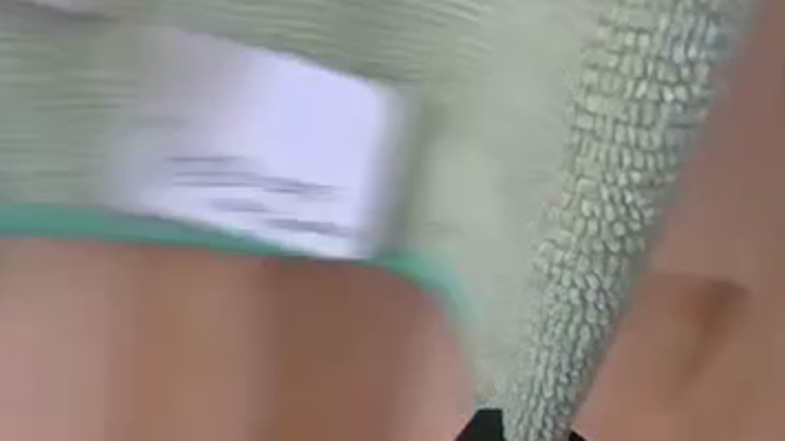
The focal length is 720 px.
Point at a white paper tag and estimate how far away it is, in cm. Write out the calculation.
Location: (263, 140)
Edges: (139, 113), (391, 178)
Apparent size = √((391 − 139)² + (178 − 113)²) = 260 px
Real size ≈ 4.9 cm
Distance = focal length × real size ÷ apparent size = 720 × 4.9 ÷ 260 = 13.6 cm
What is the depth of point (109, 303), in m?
0.153
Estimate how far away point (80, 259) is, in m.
0.147
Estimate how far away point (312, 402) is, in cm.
17.3
